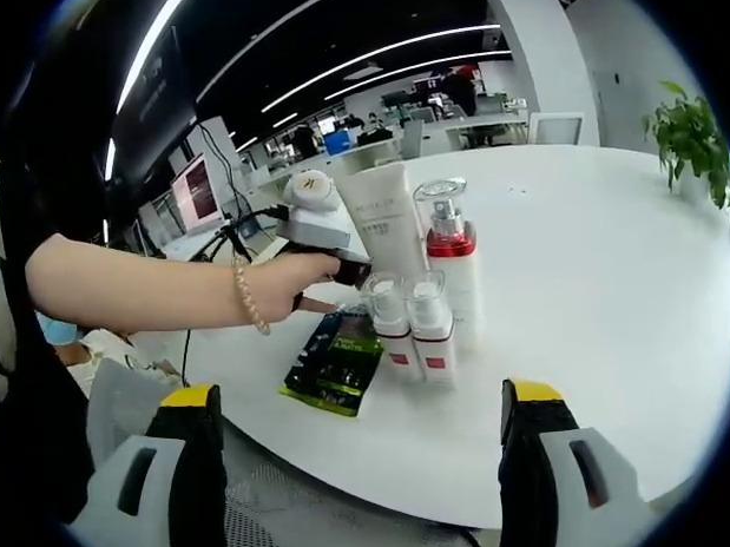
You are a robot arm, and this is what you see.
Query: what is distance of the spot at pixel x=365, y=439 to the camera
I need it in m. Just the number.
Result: 0.195
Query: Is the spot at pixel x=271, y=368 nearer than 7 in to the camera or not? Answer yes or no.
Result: No.
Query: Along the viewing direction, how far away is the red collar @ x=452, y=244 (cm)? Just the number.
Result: 17.2
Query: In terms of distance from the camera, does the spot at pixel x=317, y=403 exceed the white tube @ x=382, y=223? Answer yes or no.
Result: Yes.
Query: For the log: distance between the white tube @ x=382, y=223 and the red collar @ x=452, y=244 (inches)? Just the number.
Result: 2.3
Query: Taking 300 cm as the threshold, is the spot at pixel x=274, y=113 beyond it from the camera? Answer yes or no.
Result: Yes.
